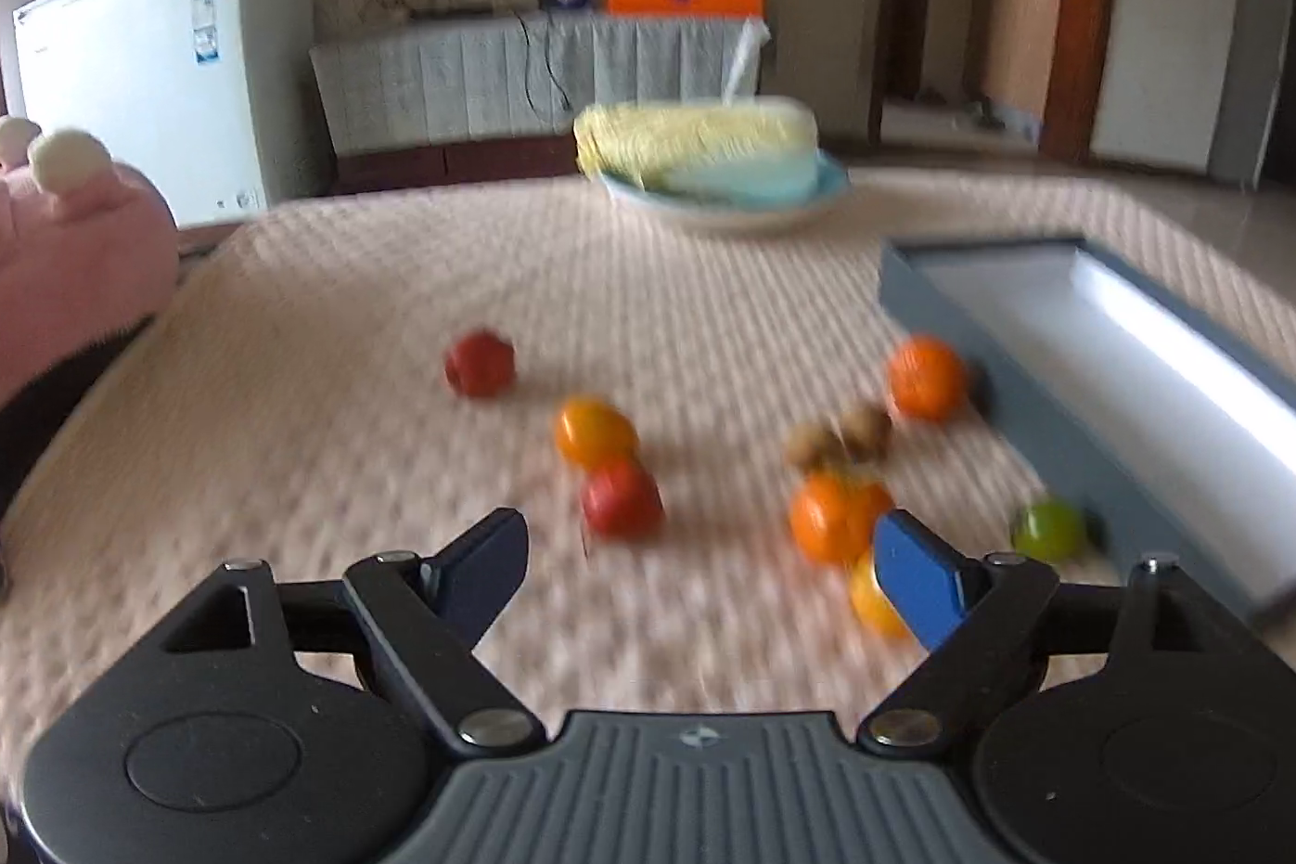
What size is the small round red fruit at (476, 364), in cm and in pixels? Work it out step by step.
Actual span ≈ 3.5 cm
Endpoints: (445, 364), (515, 364)
Span in the image = 515 - 445 = 70 px
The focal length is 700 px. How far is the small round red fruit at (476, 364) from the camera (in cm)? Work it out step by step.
Depth = focal length · actual span / span in the image = 700 · 3.5 / 70 = 35.0 cm
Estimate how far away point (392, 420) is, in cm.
31.6
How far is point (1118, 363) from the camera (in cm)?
37.4
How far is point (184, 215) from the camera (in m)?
1.474
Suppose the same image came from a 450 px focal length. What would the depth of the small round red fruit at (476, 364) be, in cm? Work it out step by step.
Depth = focal length · actual span / span in the image = 450 · 3.5 / 70 = 22.5 cm
